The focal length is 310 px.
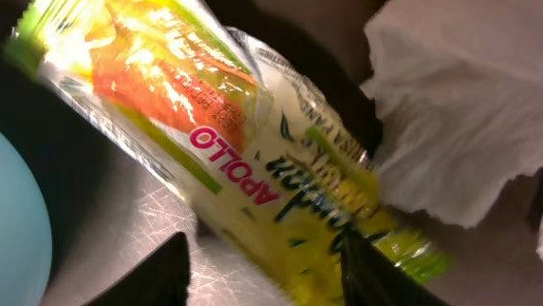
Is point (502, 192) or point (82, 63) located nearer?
point (82, 63)

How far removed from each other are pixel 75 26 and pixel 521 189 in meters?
0.141

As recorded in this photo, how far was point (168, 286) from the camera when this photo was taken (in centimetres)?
7.4

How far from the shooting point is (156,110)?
0.079 meters

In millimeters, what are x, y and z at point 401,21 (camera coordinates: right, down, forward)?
(35, -36, 84)

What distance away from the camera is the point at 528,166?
0.086 meters

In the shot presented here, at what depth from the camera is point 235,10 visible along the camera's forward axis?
0.090 meters

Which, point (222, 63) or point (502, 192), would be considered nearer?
point (222, 63)

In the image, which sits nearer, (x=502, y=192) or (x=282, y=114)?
(x=282, y=114)

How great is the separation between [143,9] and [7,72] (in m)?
0.055

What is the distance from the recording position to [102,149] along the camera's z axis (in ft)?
0.320

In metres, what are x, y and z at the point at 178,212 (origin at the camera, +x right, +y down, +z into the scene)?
(-0.031, 0.020, 0.102)

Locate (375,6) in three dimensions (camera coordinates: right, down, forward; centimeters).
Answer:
(3.0, -4.3, 9.0)

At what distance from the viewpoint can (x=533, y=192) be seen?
0.102 metres

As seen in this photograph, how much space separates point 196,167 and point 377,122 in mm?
56

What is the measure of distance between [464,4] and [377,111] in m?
0.036

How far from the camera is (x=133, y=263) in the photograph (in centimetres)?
10.6

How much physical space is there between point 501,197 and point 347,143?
0.059 metres

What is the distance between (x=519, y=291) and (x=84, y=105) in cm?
14.9

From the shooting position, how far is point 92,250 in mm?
105

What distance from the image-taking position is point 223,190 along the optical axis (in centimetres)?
8.3
